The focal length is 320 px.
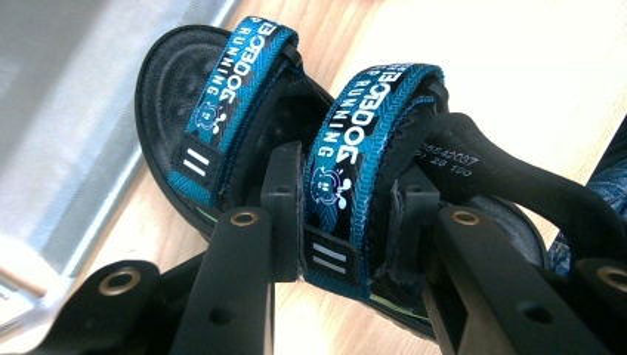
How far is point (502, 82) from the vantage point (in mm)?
226

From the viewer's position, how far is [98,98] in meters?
0.220

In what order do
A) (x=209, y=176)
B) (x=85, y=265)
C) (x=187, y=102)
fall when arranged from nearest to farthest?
(x=209, y=176)
(x=187, y=102)
(x=85, y=265)

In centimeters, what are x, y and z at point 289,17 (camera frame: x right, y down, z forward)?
(-1.7, -11.3, 22.4)

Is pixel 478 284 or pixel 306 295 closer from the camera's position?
pixel 478 284

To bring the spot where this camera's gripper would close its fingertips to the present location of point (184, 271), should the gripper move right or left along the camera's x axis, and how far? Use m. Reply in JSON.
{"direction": "left", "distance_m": 0.035}

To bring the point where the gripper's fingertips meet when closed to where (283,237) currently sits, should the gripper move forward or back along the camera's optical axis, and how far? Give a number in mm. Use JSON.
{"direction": "back", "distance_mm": 21}

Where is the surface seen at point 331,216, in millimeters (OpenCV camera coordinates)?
(5, 11, 91)

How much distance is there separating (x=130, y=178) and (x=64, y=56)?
0.097 meters

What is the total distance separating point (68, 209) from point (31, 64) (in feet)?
0.340

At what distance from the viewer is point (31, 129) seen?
0.716 ft

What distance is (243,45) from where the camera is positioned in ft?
0.370

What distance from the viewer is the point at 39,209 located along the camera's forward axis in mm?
216

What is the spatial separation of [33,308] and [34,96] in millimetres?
141

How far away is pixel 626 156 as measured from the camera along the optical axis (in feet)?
0.892

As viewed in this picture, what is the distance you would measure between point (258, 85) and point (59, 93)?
193 mm

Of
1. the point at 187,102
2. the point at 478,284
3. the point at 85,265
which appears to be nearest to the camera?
the point at 478,284

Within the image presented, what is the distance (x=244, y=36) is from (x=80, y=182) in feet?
0.584

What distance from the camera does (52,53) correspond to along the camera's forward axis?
220mm

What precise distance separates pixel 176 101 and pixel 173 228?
9.6cm

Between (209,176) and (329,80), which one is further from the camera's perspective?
(329,80)

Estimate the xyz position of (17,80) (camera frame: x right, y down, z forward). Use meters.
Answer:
(-0.204, -0.067, 0.219)

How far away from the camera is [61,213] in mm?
216

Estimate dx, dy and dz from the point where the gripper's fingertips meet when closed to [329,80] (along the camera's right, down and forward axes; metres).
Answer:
(0.006, -0.063, 0.116)

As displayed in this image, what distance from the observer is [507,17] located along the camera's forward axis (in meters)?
0.228

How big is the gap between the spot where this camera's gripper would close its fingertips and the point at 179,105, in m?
0.094
